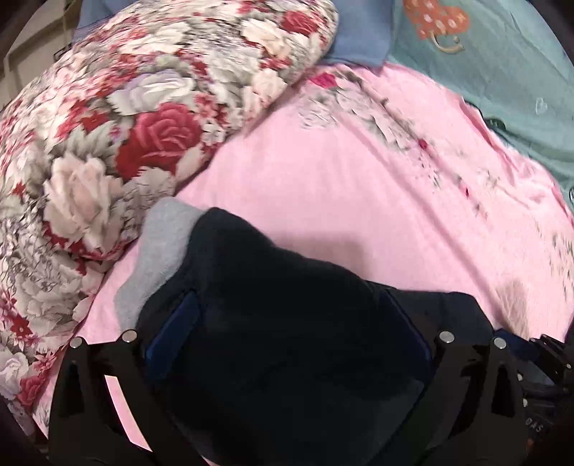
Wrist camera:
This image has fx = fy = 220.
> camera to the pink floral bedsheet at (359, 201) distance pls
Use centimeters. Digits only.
20.3
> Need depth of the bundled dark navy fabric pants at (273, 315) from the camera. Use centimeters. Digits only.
10.9
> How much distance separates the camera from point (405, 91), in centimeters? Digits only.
32.9
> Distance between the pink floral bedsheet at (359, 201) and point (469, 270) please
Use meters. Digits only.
0.145
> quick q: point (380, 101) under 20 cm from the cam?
nope
